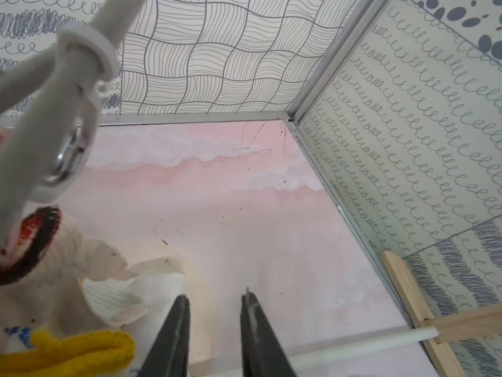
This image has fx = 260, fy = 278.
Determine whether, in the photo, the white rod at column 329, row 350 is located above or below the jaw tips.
below

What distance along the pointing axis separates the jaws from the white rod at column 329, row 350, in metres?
0.119

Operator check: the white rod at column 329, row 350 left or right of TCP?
right

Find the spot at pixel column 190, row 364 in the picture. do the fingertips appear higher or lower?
higher

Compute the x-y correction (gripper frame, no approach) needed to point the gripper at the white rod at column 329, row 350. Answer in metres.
0.139 right, 0.241 down

